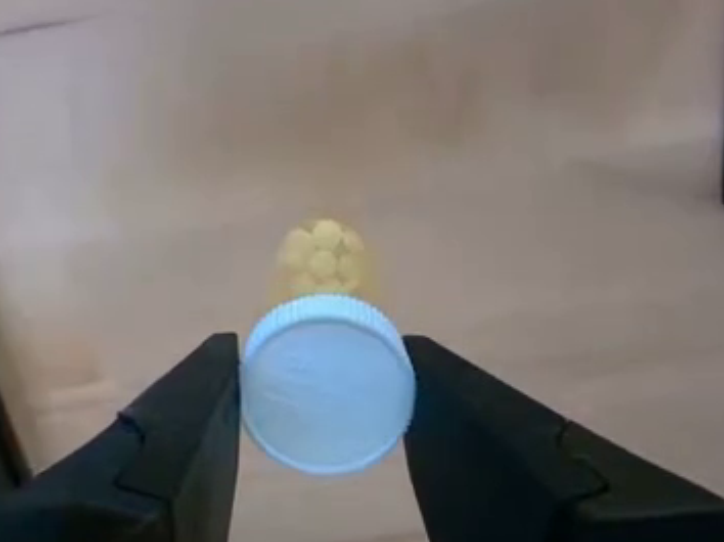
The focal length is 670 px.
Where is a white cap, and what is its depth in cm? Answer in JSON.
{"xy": [328, 379], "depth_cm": 9.5}
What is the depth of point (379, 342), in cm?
9.4
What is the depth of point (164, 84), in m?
0.17
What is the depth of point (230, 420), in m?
0.09
